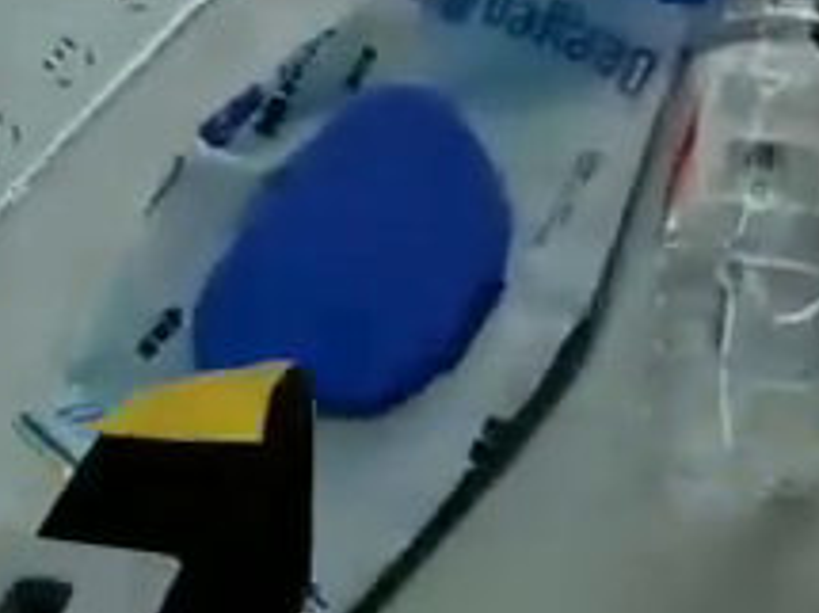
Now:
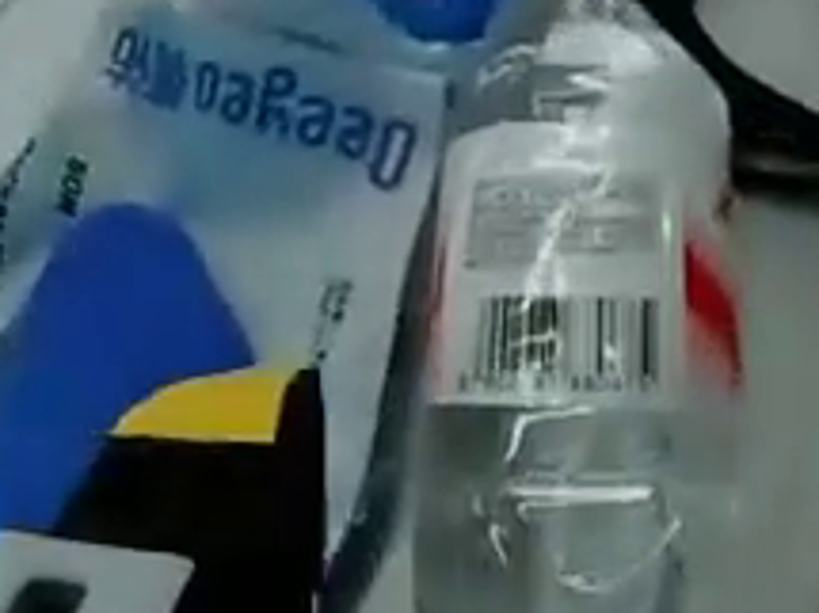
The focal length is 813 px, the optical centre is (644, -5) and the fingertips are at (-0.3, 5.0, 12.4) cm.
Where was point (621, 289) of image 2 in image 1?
[814, 142]
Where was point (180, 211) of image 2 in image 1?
[458, 95]
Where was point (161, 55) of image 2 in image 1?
out of view
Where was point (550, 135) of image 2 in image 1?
[776, 49]
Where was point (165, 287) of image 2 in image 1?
[433, 149]
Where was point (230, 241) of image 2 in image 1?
[499, 120]
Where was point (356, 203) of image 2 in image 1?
[605, 102]
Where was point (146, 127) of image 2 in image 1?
[433, 32]
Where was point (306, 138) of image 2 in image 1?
[571, 54]
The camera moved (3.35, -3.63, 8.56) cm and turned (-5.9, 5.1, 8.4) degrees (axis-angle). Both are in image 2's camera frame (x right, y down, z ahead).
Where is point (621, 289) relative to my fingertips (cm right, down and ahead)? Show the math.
In image 1: (814, 142)
Lens distortion: small
Corrected for the turn = (814, 142) rotated by (5.9, -5.1, -8.4) degrees = (751, 35)
Shift in y = 35 - 289 = -254 px
Pixels from centre = 35 - (-5) = 40 px
Depth = (focal length * move down - pixels from centre * move ahead) / shift = (813 * (-3.63) - 40 * 8.56) / (-254) = (-2951.19 - 342.4) / (-254) = -3293.59 / (-254) = 13.0 cm
Right of the camera ~ -0.4 cm
Down from the camera ~ 4.9 cm
Offset = (right, down, depth) - fingertips = (-0.4, 4.9, 13.0) - (-0.3, 5.0, 12.4) = (-0.1, -0.1, 0.6) cm
Between the fingers? maybe
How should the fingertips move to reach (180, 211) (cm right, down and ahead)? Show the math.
In image 1: (458, 95)
Lens distortion: too large to triangulate
Estimated depth ~ 17.5 cm
Right of the camera ~ -11.6 cm
Down from the camera ~ 5.4 cm
Offset = (right, down, depth) - fingertips = (-11.6, 5.4, 17.5) - (-0.3, 5.0, 12.4) = (-11.3, 0.4, 5.1) cm
Between the fingers? no
